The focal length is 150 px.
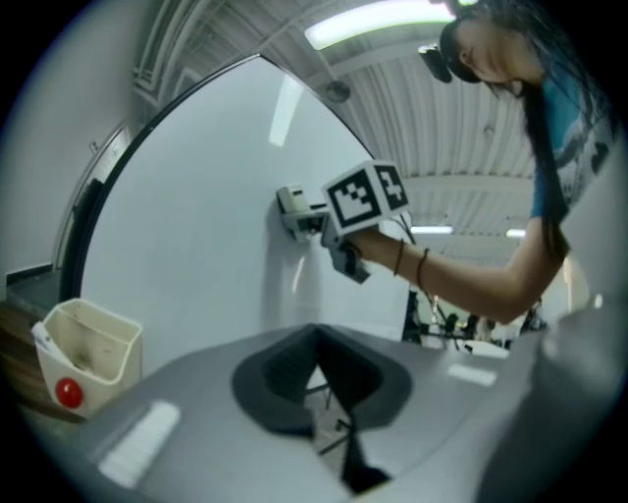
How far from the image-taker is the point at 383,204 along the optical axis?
0.454 feet

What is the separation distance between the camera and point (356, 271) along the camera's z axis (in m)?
0.21

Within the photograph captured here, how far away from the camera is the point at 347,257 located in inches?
8.26

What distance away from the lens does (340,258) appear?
216 mm

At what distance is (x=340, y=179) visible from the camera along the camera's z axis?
0.15m

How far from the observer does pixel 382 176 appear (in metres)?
0.14

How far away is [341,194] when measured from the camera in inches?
6.13

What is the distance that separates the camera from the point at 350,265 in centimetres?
21.3

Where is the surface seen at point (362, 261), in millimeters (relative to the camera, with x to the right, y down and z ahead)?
(72, 16, 215)

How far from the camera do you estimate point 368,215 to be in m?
0.15
